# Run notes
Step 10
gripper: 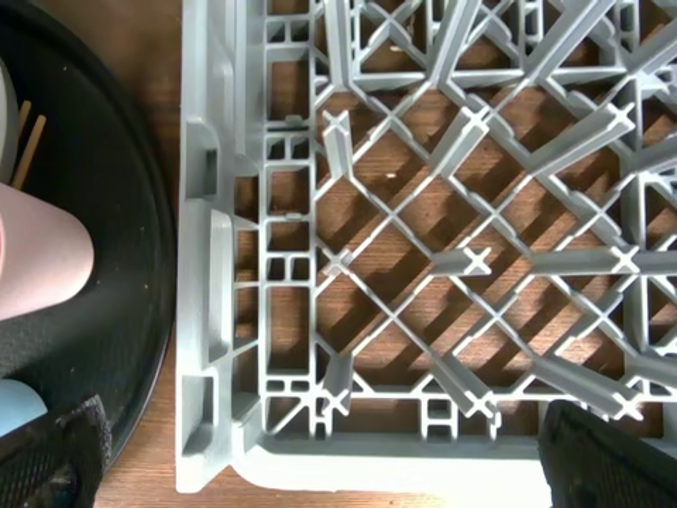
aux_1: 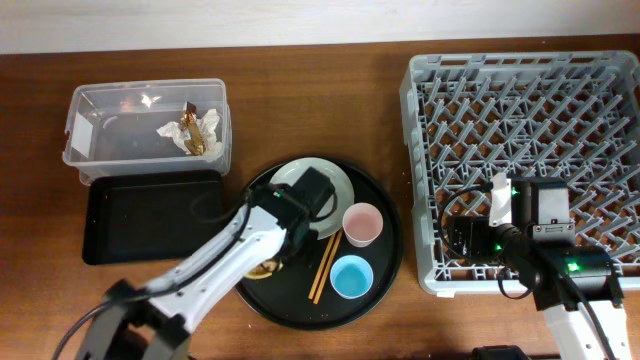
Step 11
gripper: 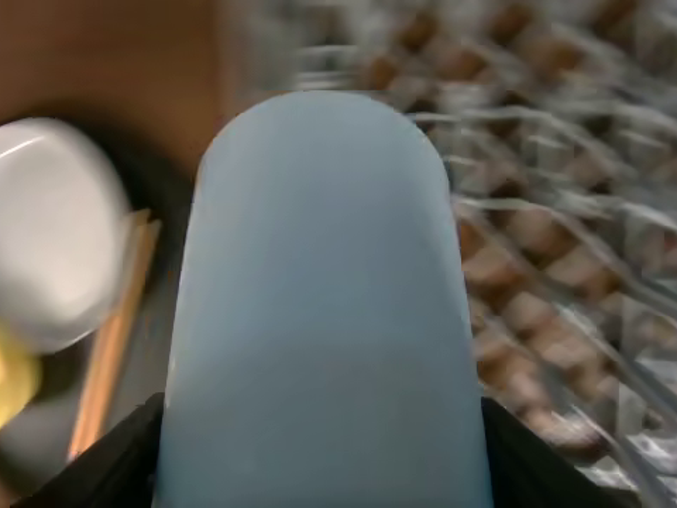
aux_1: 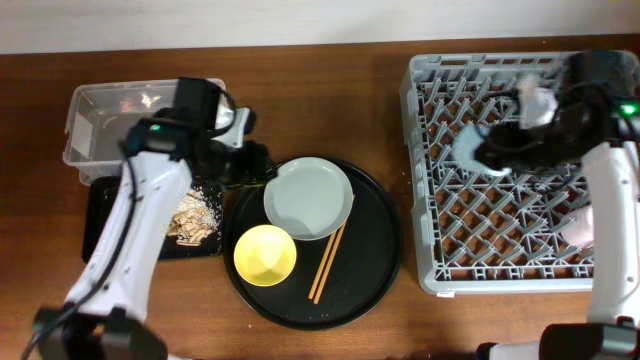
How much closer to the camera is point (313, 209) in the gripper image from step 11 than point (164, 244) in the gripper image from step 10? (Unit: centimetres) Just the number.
18.9

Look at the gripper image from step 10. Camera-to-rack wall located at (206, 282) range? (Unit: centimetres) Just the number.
17.7

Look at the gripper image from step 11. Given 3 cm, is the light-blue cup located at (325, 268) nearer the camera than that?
No.

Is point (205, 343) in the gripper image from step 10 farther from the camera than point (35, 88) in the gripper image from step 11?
No.

